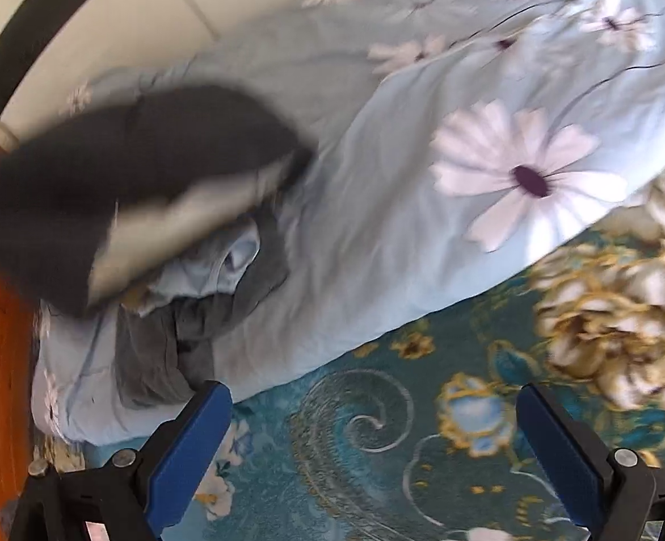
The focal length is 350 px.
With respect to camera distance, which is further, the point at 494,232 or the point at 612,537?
the point at 494,232

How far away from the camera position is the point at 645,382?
0.711 ft

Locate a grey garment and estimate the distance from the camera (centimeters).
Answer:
[175,344], 40.8 centimeters

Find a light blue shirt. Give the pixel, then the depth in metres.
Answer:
[220,264], 0.407 metres

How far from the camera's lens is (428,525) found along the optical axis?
256 mm

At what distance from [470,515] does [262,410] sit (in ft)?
0.850

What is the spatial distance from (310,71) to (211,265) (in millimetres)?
452

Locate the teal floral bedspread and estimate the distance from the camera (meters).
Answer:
(430, 440), 0.296 meters

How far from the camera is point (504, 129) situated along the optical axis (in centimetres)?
33.9

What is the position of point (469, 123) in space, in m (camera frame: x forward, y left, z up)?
(0.362, -0.157, 0.176)

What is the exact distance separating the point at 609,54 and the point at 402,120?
312 millimetres

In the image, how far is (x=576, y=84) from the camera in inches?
11.60

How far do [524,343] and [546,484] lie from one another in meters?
0.142

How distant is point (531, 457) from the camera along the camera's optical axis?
0.806ft

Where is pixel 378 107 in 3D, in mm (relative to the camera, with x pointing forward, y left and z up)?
(457, -61, 233)

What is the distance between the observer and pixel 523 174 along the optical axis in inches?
12.48

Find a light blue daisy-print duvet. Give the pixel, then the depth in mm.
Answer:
(515,122), 335 mm

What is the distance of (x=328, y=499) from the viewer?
0.307 m

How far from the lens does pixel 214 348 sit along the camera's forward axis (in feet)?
1.321

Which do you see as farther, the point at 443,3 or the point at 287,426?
the point at 443,3

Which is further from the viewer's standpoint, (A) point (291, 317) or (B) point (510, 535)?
(A) point (291, 317)
